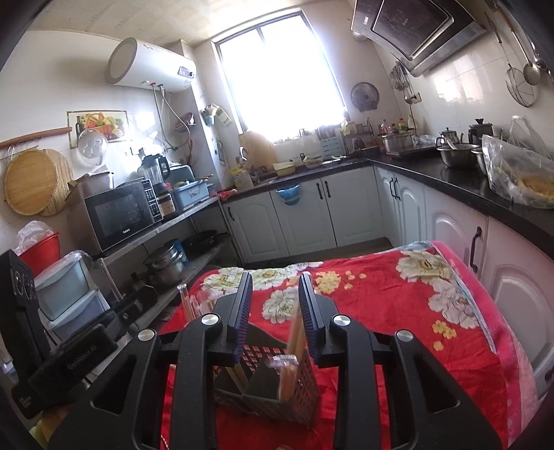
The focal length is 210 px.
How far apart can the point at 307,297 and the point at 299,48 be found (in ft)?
8.43

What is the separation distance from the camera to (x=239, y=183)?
2061mm

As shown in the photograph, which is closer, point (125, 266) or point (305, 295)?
point (305, 295)

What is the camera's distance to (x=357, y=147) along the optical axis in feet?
5.73

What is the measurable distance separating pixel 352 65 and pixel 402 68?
584 mm

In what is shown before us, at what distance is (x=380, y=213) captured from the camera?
4.951 ft

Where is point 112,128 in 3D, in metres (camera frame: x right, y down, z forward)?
(-1.217, -0.744, 1.108)

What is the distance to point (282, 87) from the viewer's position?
1.91 m

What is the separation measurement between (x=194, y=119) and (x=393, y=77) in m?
1.97

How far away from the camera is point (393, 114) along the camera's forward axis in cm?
160.4

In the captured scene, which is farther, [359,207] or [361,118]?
[361,118]

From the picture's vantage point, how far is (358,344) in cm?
6.1

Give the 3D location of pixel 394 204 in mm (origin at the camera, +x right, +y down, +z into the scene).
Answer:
(716, -142, 1127)

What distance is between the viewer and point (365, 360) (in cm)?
5.4

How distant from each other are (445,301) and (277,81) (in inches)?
93.08

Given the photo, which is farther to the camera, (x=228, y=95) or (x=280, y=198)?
(x=228, y=95)

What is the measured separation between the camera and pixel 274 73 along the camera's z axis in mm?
1864
